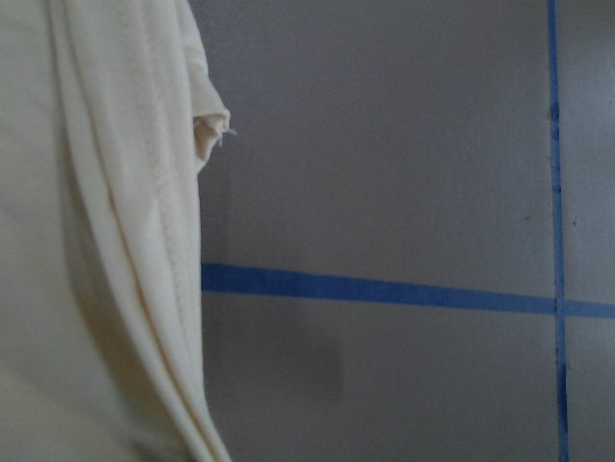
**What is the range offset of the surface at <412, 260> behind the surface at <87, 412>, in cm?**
Looks like 8.9 cm.

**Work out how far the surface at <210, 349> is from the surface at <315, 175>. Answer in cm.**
I'd say 8.1 cm.

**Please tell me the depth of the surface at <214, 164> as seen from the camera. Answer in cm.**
Its depth is about 15.9 cm.

